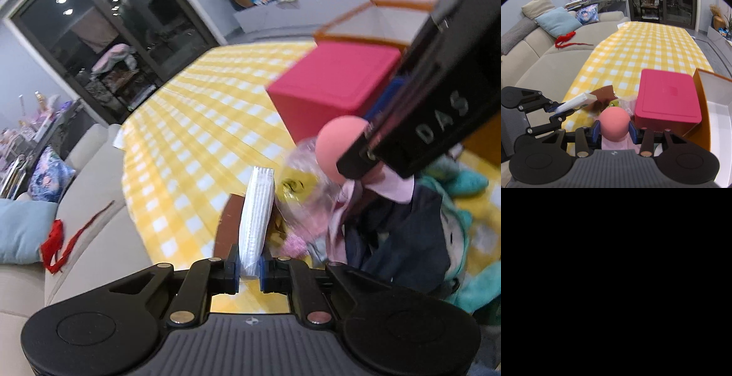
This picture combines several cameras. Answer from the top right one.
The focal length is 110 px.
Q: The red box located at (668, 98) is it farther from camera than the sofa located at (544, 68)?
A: no
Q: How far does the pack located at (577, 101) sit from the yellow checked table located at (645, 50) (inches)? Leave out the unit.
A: 16.9
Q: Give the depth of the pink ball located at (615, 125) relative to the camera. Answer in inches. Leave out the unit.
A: 5.6
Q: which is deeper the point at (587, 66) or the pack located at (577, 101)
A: point at (587, 66)
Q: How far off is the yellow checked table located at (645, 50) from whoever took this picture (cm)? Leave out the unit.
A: 46.8
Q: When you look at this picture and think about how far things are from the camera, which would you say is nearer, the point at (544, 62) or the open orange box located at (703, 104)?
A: open orange box located at (703, 104)
